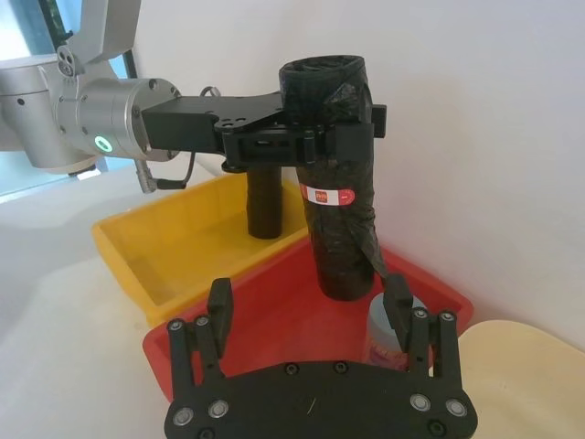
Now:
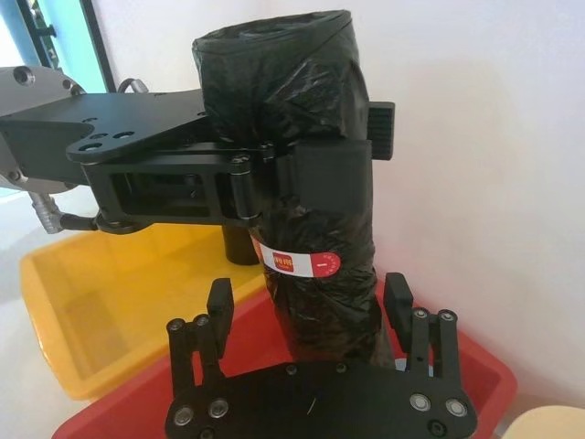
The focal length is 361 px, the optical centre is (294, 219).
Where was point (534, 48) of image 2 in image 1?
[477, 71]
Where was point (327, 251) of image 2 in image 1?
[348, 188]
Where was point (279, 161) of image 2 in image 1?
[327, 133]
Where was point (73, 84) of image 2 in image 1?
[175, 90]
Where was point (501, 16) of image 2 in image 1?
[457, 49]
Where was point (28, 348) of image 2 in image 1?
[95, 298]
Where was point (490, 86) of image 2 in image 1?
[452, 95]
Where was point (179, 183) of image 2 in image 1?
[269, 146]
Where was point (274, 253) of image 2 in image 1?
[316, 191]
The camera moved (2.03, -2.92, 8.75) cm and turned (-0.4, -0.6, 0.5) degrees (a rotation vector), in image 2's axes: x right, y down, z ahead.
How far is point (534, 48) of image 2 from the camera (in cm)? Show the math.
Same point in image 1: (477, 71)
Lens distortion: small
Corrected for the turn = (477, 71) rotated by (0.4, 0.6, -0.5) degrees = (481, 66)
Parallax in x = 481 − 534 = -53 px
Pixels from centre = 481 − 294 = 187 px
Depth = (focal length × move right − pixels from centre × move ahead) / parallax = (361 × 2.03 − 187 × 8.75) / (-53) = (732.83 − 1636.25) / (-53) = -903.42 / (-53) = 17.0 cm
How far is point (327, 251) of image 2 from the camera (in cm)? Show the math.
Same point in image 1: (348, 188)
Lens distortion: small
Corrected for the turn = (348, 188) rotated by (0.4, 0.6, -0.5) degrees = (352, 185)
Parallax in y = 185 − 251 = -66 px
Pixels from centre = 185 − 219 = -34 px
Depth = (focal length × move down − pixels from centre × move ahead) / parallax = (361 × (-2.92) − (-34) × 8.75) / (-66) = (-1054.12 − (-297.5)) / (-66) = -756.62 / (-66) = 11.5 cm
